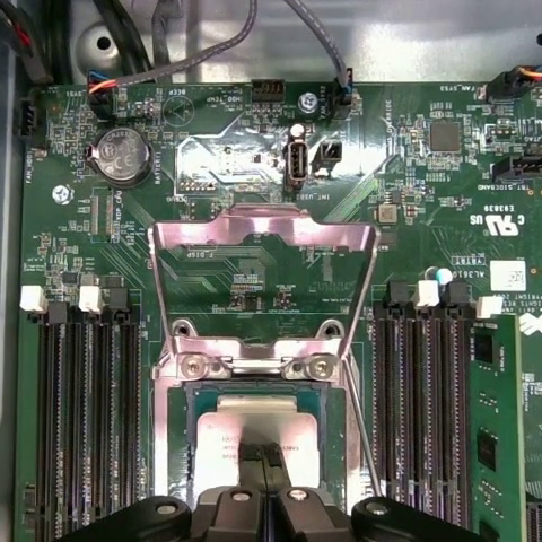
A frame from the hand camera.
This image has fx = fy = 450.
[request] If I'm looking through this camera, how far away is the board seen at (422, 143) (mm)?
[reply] 170mm.
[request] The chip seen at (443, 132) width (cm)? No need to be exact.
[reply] 1cm.
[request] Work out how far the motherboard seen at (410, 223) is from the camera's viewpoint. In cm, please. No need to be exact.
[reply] 17cm.
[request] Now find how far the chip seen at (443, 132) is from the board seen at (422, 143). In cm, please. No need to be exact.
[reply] 1cm.
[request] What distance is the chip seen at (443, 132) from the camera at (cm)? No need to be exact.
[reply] 17cm.
